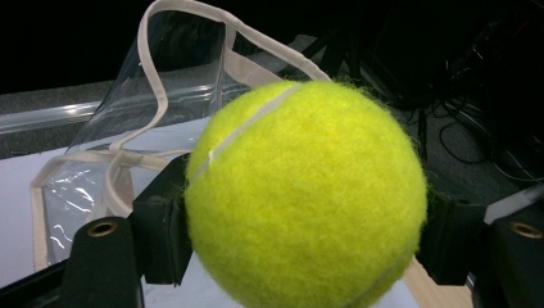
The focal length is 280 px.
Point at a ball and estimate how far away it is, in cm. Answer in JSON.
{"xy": [306, 198], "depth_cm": 6.0}
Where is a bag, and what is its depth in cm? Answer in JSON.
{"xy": [159, 90], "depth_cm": 24.2}
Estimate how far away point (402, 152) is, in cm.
6.8
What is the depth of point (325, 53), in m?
1.412
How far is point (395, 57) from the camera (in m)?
1.452
